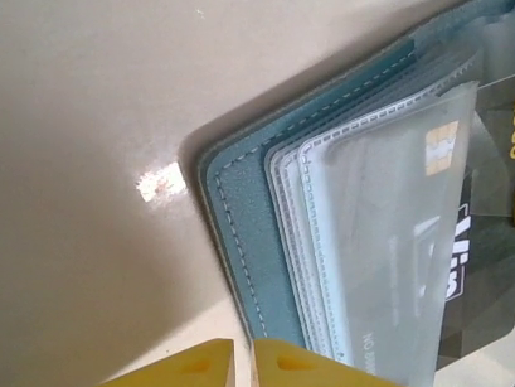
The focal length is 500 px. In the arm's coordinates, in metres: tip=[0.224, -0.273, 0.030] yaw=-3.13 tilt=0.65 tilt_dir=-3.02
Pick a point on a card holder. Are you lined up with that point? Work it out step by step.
Card holder: at (232, 217)
Spot straight below the gripper: (203, 326)
Gap right in the picture ~ 0.005 m
Gap up in the picture ~ 0.025 m
Picture right, in the arm's axes = (cos(yaw), sin(yaw)) = (cos(-3.13), sin(-3.13)) = (-1.000, -0.012)
Picture up, in the arm's axes = (-sin(yaw), cos(yaw)) = (0.012, -1.000)
Move = gap right * picture right + gap up * picture up = 0.005 * (-1.000, -0.012) + 0.025 * (0.012, -1.000) = (-0.005, -0.025) m
Target = tip + move = (0.224, -0.273) + (-0.005, -0.025) = (0.219, -0.298) m
Distance to move = sqrt((-0.005)**2 + (-0.025)**2) = 0.025 m
Lined up (within 0.02 m)? 0.025 >= 0.02, so no
